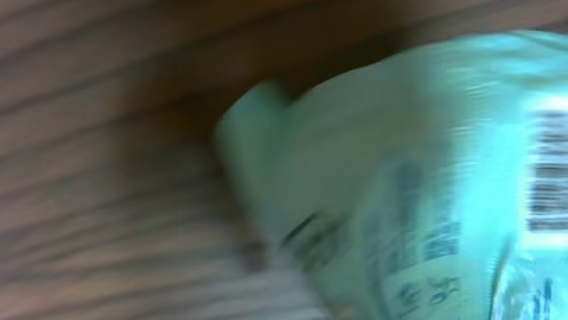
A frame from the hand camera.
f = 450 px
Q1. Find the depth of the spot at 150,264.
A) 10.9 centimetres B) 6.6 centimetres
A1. A) 10.9 centimetres

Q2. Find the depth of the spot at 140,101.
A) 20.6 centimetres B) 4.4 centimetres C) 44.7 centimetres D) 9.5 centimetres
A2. D) 9.5 centimetres

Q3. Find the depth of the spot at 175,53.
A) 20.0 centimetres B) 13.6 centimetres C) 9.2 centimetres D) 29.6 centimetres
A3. C) 9.2 centimetres

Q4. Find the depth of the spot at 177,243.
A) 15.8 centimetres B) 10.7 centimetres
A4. B) 10.7 centimetres

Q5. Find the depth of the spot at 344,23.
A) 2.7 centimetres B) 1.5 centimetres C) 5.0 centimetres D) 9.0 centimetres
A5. D) 9.0 centimetres

